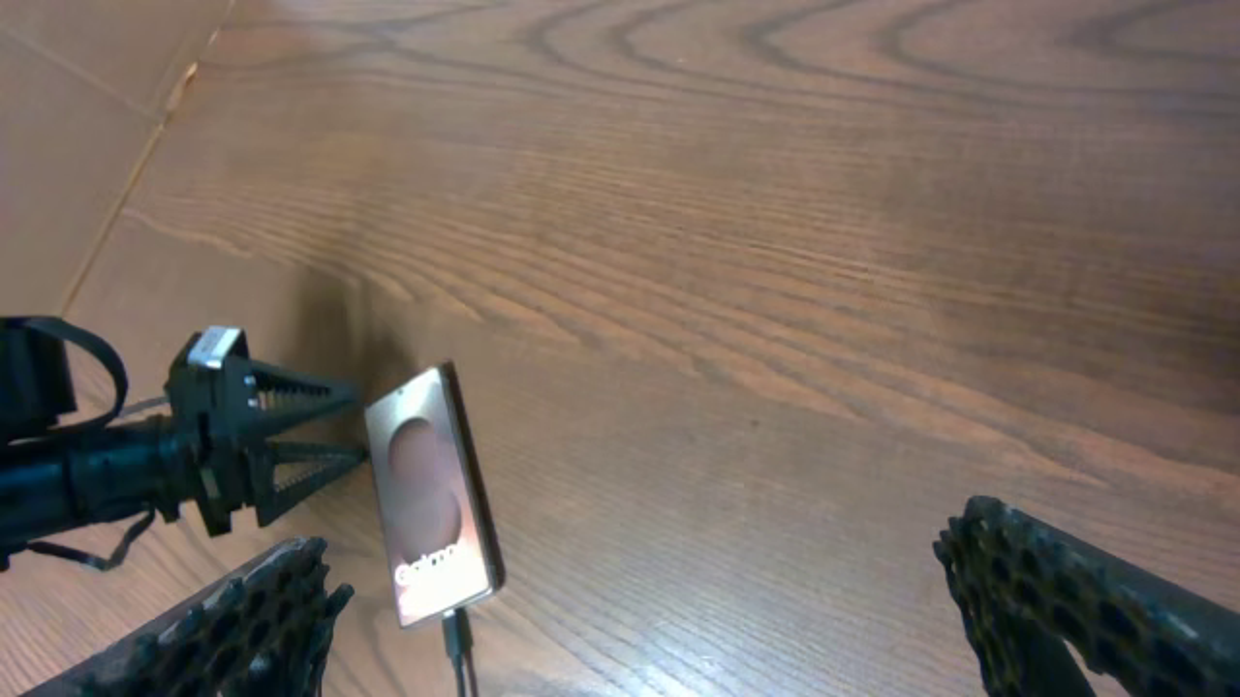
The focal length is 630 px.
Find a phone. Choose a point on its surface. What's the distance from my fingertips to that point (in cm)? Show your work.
Where the fingertips would meet: at (613, 576), depth ≈ 9.5 cm
Phone: at (446, 568), depth ≈ 39.8 cm
Forward = object depth − fingertip depth = 39.8 − 9.5 = 30.3 cm
Right of the fingertips ≈ -10.6 cm
Down from the fingertips ≈ 10.7 cm
Distance = √(forward² + right² + down²) = √(30.3² + (-10.6)² + 10.7²) = 33.8 cm
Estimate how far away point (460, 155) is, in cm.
52.4
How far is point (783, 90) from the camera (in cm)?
41.7
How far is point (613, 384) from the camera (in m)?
0.400
